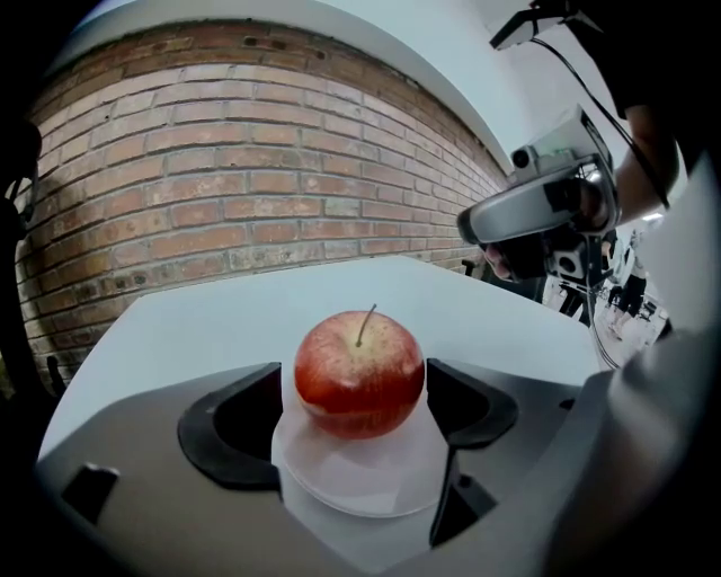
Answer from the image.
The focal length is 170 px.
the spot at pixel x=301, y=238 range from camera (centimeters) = 41
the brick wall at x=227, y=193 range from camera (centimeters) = 28
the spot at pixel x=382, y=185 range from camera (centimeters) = 49
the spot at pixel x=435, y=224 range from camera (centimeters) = 70
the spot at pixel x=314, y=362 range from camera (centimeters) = 9
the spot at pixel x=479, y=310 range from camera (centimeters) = 26
